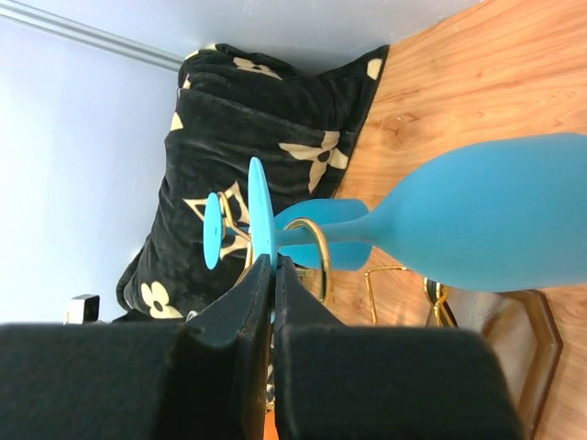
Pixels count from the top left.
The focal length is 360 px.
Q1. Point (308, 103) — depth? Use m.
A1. around 0.617 m

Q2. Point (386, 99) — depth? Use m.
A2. around 0.585 m

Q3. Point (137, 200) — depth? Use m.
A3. around 0.859 m

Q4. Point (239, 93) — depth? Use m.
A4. around 0.617 m

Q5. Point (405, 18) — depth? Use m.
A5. around 0.510 m

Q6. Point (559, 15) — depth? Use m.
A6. around 0.353 m

